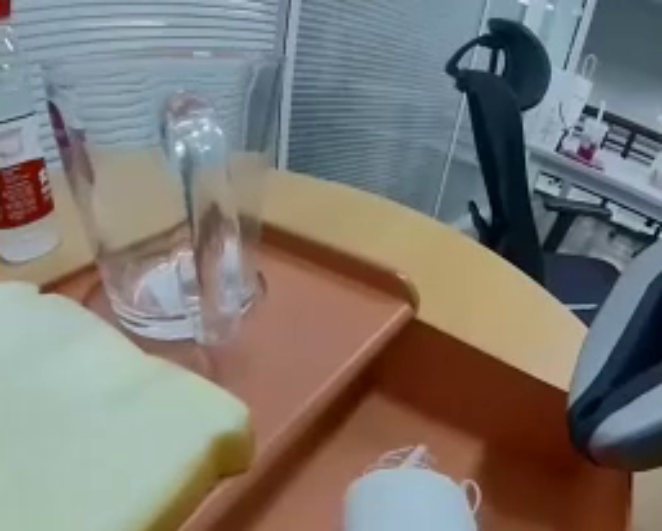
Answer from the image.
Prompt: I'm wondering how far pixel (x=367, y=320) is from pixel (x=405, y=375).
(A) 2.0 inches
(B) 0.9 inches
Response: A

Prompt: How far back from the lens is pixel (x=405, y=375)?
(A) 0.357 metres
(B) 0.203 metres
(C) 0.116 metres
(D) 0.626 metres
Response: B

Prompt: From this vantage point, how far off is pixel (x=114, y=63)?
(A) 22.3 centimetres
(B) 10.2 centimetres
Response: B

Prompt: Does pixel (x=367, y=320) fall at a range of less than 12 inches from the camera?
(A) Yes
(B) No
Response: A

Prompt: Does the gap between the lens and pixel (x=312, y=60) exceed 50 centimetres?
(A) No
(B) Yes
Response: B

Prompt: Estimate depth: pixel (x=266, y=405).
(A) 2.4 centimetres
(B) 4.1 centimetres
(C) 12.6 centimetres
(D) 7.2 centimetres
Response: C

